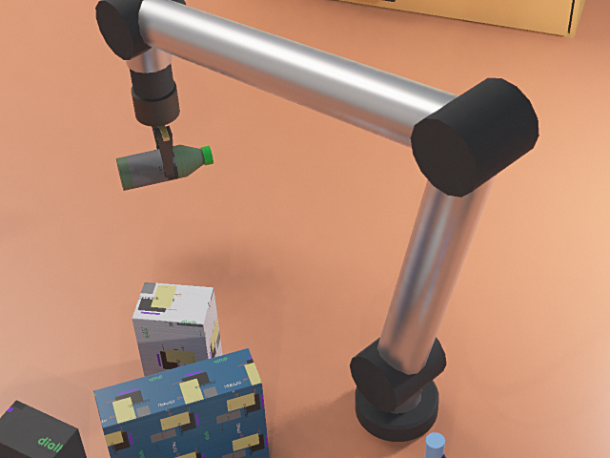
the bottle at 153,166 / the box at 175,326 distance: 0.3 meters
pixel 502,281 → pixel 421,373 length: 0.3 meters
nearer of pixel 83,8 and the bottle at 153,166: the bottle at 153,166
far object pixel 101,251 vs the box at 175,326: pixel 101,251
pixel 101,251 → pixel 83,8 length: 0.8 meters
